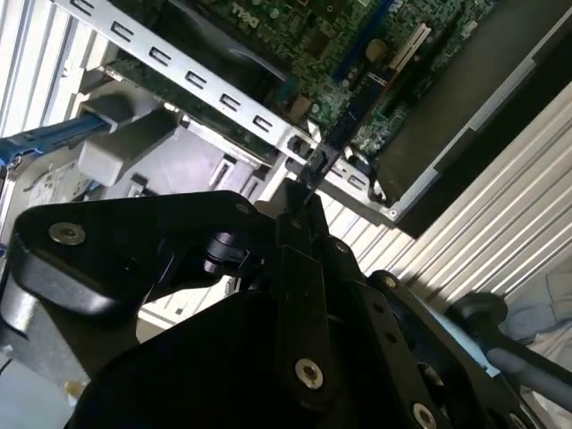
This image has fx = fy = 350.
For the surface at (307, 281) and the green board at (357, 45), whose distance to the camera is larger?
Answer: The green board at (357, 45) is deeper.
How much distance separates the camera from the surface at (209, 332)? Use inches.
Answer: About 2.8 inches.
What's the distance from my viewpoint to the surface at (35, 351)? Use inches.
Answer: Its depth is about 2.7 inches.
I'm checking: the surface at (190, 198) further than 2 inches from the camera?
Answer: Yes.
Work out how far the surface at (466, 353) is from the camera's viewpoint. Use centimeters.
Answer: It's about 9.4 centimeters away.
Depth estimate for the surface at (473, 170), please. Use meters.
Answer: Maybe 0.216 meters.
